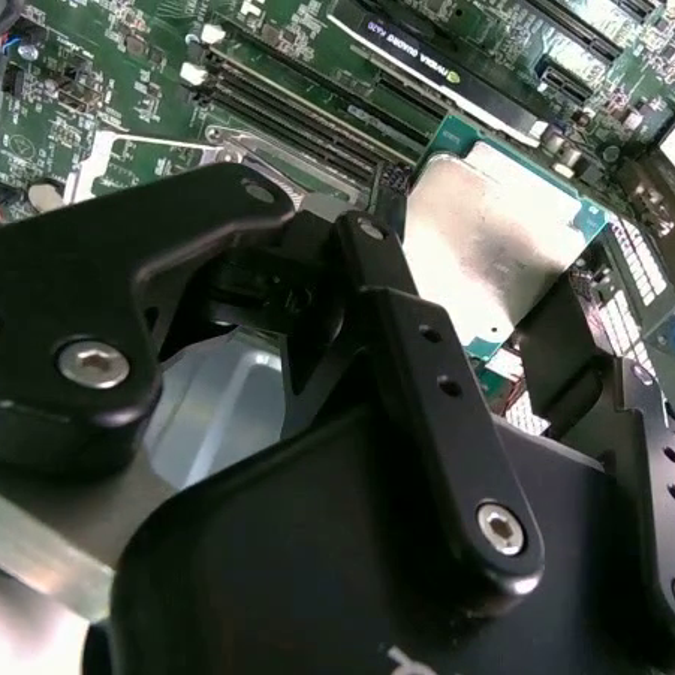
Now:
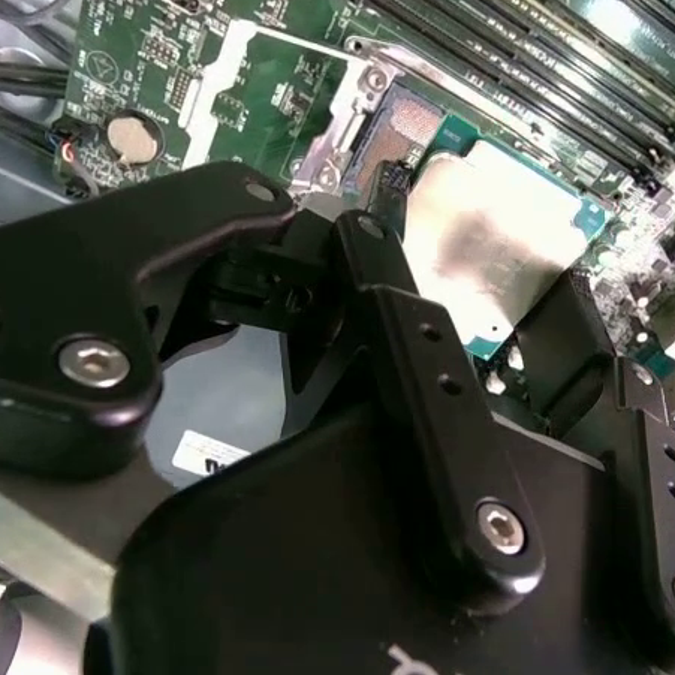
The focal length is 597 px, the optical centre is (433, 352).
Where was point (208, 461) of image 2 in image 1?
hidden
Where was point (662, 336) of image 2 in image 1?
hidden
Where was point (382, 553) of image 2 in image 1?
on the gripper
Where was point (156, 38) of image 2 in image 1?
[61, 126]
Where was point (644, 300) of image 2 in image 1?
hidden
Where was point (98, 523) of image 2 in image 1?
on the gripper
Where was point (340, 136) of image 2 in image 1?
hidden
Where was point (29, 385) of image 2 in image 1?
on the gripper
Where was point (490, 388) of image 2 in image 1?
hidden
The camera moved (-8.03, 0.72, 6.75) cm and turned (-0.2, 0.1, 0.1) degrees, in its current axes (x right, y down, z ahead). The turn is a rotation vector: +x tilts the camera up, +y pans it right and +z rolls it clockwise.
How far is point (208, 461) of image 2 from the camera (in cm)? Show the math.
Same point in image 1: hidden, so can't triangulate
Depth by eye ~ 21.2 cm
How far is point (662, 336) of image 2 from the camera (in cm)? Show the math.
Same point in image 1: hidden, so can't triangulate
Depth by eye ~ 28.9 cm
